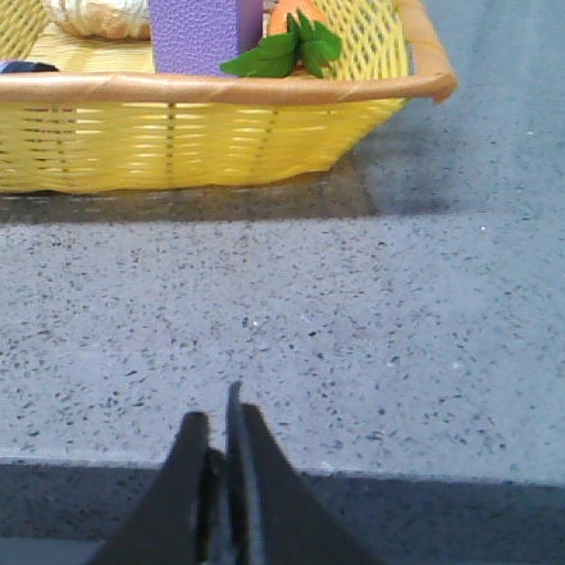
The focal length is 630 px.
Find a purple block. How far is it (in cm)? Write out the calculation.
Location: (203, 30)
Opposite edges: (153, 33), (260, 33)
Size in pixels = 260 - 153 = 107 px
Physical size ≈ 7.3 cm
Distance = focal length × physical size / size in pixels = 630 × 7.3 / 107 = 43.0 cm
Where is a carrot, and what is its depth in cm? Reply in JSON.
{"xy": [276, 23], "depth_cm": 39.9}
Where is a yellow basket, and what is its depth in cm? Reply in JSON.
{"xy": [77, 130], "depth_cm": 25.5}
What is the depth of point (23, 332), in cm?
22.5
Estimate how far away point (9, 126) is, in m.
0.26
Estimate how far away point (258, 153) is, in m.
0.27
